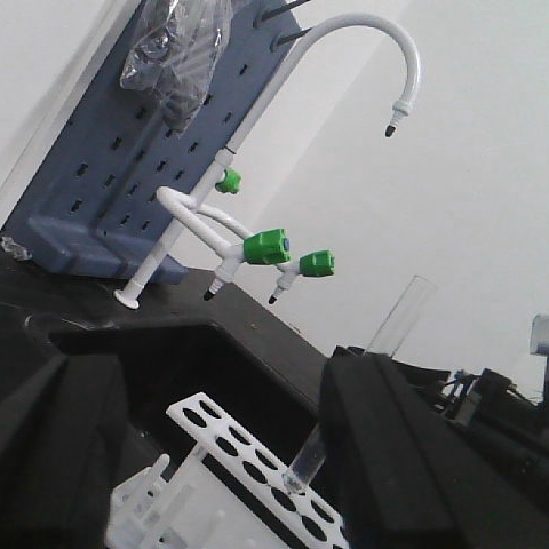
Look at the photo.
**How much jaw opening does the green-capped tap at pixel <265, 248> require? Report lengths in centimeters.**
5cm

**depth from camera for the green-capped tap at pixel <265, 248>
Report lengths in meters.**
0.66m

